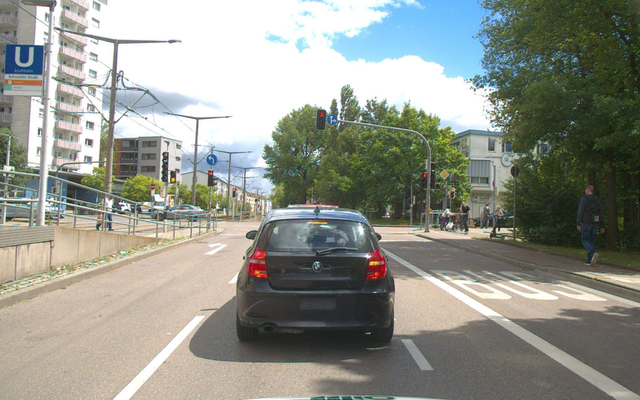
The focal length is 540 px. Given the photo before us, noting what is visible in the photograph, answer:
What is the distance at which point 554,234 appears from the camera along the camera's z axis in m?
20.2

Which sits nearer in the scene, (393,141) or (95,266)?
(95,266)

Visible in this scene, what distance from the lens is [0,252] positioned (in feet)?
27.2

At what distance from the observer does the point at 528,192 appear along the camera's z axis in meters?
22.5

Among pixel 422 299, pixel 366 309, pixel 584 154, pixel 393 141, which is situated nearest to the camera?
pixel 366 309

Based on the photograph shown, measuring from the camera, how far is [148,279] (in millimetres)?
10329

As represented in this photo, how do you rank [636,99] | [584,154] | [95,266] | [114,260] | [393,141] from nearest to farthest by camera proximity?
[95,266], [114,260], [636,99], [584,154], [393,141]

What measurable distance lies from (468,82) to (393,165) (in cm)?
4279

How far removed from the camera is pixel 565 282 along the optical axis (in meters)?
10.9

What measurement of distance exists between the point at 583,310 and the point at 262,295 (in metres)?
5.23

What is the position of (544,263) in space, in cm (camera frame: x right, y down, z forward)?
(550, 159, 1352)

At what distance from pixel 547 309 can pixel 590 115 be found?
27.1ft

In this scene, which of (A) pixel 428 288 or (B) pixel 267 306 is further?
(A) pixel 428 288

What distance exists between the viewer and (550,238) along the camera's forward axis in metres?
20.6

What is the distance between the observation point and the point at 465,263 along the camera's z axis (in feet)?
46.6

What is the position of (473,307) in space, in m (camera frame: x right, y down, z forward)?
(2.21, 1.57, 8.01)

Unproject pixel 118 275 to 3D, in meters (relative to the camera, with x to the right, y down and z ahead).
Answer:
(-4.16, 1.50, 10.85)

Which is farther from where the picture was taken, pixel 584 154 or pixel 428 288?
pixel 584 154

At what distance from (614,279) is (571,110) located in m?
5.31

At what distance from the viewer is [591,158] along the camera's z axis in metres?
19.9

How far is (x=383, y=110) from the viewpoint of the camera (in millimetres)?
69503

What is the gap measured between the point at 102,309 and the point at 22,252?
8.34 ft

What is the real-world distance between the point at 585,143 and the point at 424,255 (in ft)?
19.8
